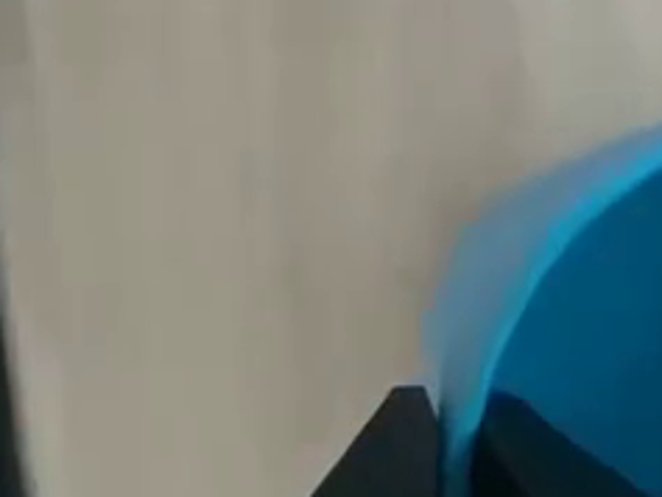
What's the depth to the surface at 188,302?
I'd say 26.0 centimeters.
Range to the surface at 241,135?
25.2 centimeters or so.
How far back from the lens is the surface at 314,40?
The camera is 24.9 centimeters from the surface at 314,40.
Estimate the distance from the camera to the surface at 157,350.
That's 26.5 centimeters.
